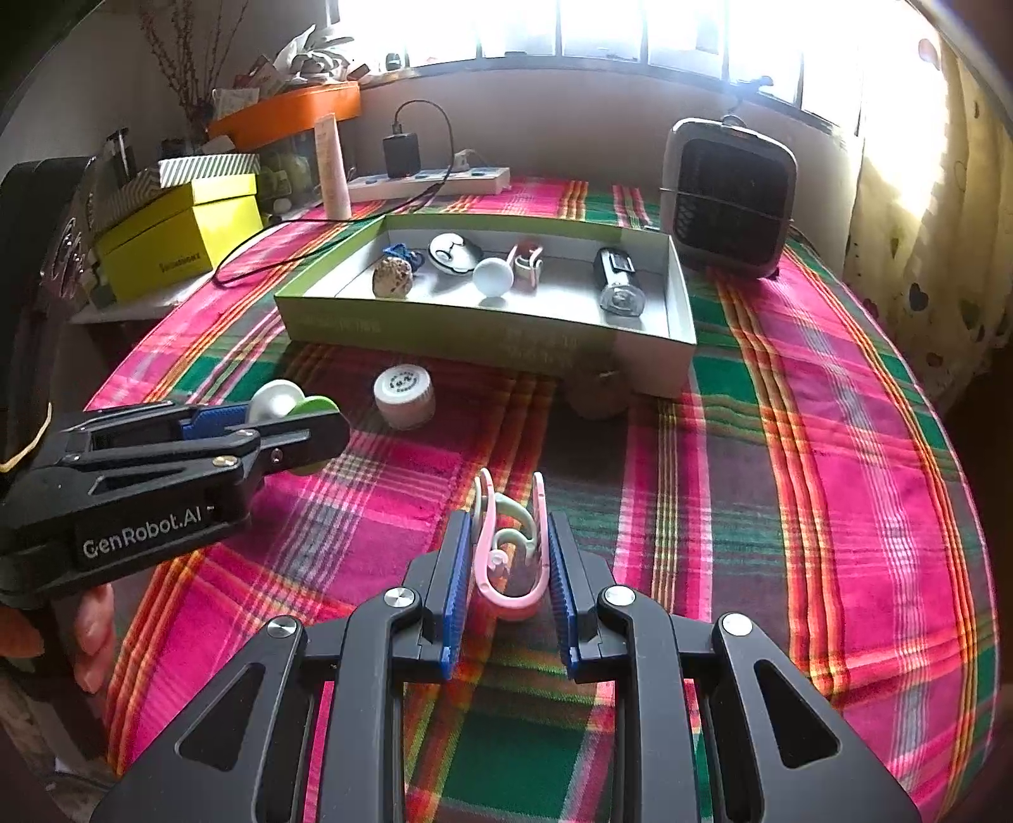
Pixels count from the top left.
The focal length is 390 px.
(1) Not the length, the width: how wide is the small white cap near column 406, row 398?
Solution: about 2.6 cm
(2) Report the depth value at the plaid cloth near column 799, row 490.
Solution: about 14.3 cm
